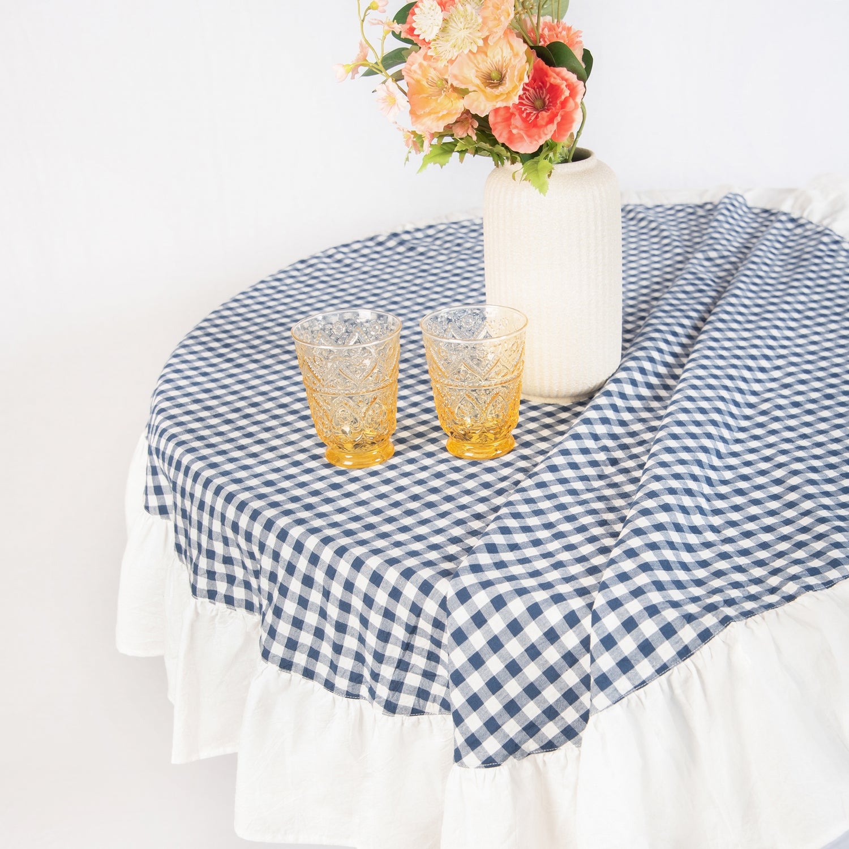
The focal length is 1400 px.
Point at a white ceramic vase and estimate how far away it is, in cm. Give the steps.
Position in the image: (560, 273)
Opposite edges: (554, 166), (572, 398)
Apparent size = sqrt((572 - 554)^2 + (398 - 166)^2) = 233 px
Actual size ≈ 17.3 cm
Depth = focal length * actual size / apparent size = 1400 * 17.3 / 233 = 103.9 cm
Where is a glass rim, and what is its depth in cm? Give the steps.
Position in the image: (338, 312)
Opposite edges: (290, 332), (403, 324)
Apparent size = sqrt((403 - 290)^2 + (332 - 324)^2) = 113 px
Actual size ≈ 8.1 cm
Depth = focal length * actual size / apparent size = 1400 * 8.1 / 113 = 100.4 cm
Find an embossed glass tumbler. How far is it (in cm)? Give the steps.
Position in the image: (351, 383)
Opposite edges: (343, 310), (361, 468)
Apparent size = sqrt((361 - 343)^2 + (468 - 310)^2) = 159 px
Actual size ≈ 11.3 cm
Depth = focal length * actual size / apparent size = 1400 * 11.3 / 159 = 99.5 cm
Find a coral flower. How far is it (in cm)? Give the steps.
Position in the image: (540, 110)
Opposite edges: (502, 142), (577, 78)
Apparent size = sqrt((577 - 502)^2 + (142 - 78)^2) = 99 px
Actual size ≈ 6.7 cm
Depth = focal length * actual size / apparent size = 1400 * 6.7 / 99 = 94.7 cm
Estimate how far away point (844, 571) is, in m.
0.87
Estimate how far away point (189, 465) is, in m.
1.02
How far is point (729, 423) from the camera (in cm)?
102.5
